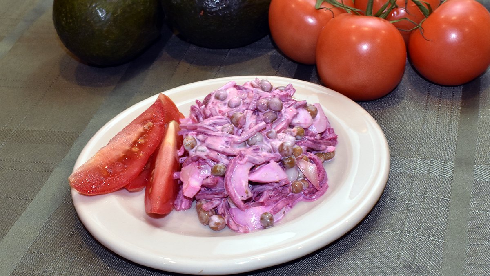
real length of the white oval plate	20 centimeters.
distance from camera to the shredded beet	52 centimeters.
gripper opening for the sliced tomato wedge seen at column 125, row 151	3 centimeters.
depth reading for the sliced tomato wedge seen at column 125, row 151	55 centimeters.
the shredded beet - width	11 centimeters.
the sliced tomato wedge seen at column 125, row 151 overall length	9 centimeters.
